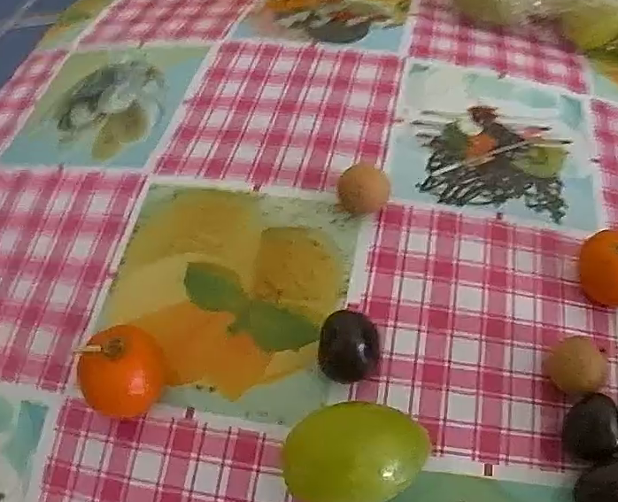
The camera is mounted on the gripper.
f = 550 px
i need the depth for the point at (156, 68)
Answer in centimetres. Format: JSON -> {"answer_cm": 35.2}
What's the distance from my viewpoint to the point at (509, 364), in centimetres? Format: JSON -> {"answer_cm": 22.4}
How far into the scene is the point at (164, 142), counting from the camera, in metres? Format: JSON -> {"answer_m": 0.310}
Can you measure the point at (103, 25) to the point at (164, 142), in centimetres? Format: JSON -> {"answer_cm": 17.5}
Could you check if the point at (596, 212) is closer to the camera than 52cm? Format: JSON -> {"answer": true}
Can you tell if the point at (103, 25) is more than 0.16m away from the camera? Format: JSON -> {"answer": true}
